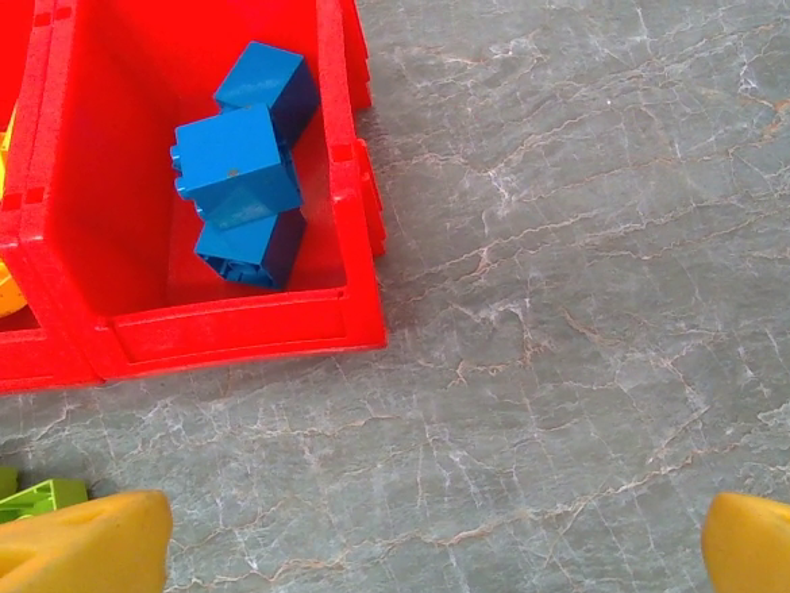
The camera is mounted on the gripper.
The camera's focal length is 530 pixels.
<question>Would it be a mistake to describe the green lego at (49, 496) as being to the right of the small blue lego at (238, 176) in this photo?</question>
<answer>yes</answer>
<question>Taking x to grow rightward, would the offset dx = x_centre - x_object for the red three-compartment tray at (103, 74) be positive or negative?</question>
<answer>positive</answer>
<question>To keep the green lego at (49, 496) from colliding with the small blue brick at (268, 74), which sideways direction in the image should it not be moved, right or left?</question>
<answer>right</answer>
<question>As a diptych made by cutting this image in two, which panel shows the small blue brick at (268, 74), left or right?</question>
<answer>left</answer>
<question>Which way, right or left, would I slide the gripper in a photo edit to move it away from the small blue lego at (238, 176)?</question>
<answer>right</answer>
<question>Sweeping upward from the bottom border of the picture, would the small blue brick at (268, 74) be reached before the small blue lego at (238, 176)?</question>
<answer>no</answer>
